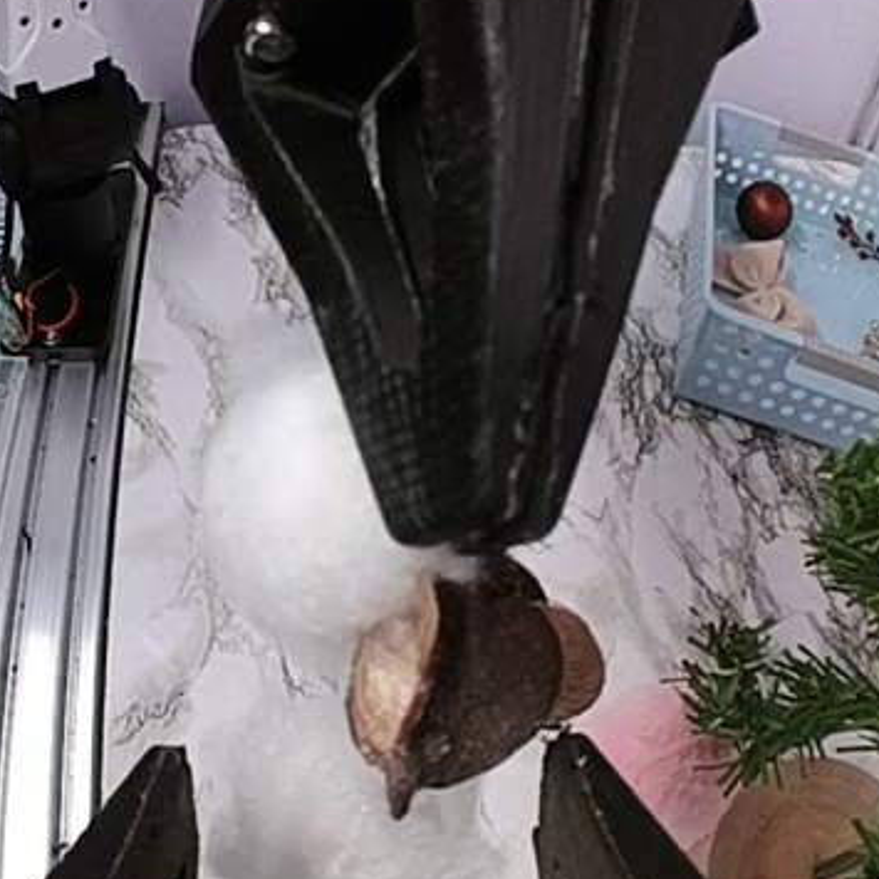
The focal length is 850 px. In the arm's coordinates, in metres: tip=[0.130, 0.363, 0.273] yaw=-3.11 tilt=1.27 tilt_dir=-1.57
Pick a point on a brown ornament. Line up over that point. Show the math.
Brown ornament: at (456, 694)
Spot straight below the gripper: (369, 784)
Error right in the image ≈ 0.006 m
Error up in the image ≈ 0.000 m
Image right, in the arm's axes = (cos(yaw), sin(yaw)) = (cos(-3.11), sin(-3.11)) = (-1.000, -0.032)
Image up, in the arm's axes = (-sin(yaw), cos(yaw)) = (0.032, -1.000)
Move = error right × image right + error up × image up = 0.006 × (-1.000, -0.032) + 0.000 × (0.032, -1.000) = (-0.006, 0.000) m
Target = tip + move = (0.130, 0.363) + (-0.006, 0.000) = (0.124, 0.363) m
Distance to move = √((-0.006)² + 0.000²) = 0.006 m
Already lined up (within 0.02 m)? 0.006 < 0.02, so yes
